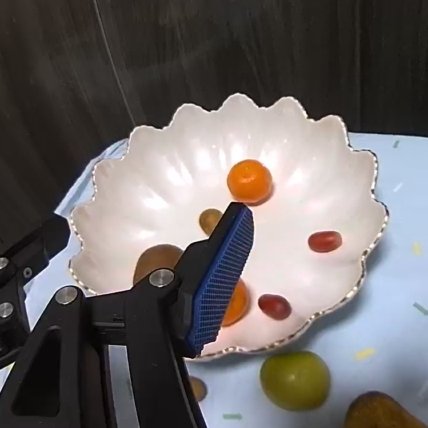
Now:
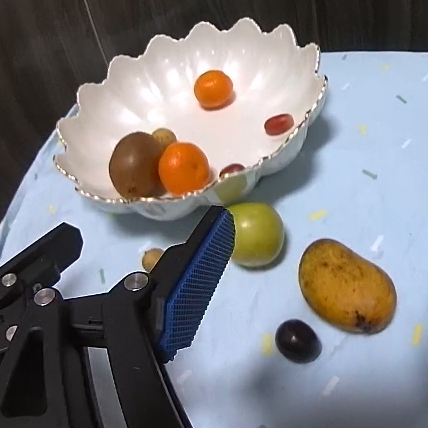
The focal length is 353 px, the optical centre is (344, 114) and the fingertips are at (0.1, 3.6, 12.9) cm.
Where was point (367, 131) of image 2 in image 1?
[421, 252]
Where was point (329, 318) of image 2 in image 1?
out of view
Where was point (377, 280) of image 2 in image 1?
out of view
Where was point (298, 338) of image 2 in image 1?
out of view
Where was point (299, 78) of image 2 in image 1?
[350, 186]
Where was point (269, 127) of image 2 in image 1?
[314, 244]
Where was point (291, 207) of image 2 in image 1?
[336, 342]
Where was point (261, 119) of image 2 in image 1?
[304, 228]
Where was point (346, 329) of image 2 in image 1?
out of view
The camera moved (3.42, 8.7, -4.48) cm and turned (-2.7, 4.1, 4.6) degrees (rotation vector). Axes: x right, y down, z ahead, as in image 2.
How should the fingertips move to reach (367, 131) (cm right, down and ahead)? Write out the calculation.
Match in image 1: (421, 252)
Lens distortion: too large to triangulate
Depth ≈ 34.9 cm
Right of the camera = (x - centre x) × depth / focal length = (367 - 344) × 34.9 / 353 = 2.3 cm
Down from the camera = (y - centre y) × depth / focal length = (131 - 114) × 34.9 / 353 = 1.7 cm
Offset = (right, down, depth) - fingertips = (2.3, 1.7, 34.9) - (0.1, 3.6, 12.9) = (2.2, -1.9, 22.0) cm
If I closed now, would that point be between the fingertips? no
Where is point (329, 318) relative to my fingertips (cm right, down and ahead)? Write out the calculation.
Match in image 1: out of view, so can't triangulate
Depth ≈ 18.5 cm
Right of the camera ≈ -0.9 cm
Down from the camera ≈ 12.1 cm
Offset = (right, down, depth) - fingertips = (-0.9, 12.1, 18.5) - (0.1, 3.6, 12.9) = (-1.0, 8.5, 5.6) cm
If I closed now, would that point be between the fingertips? no
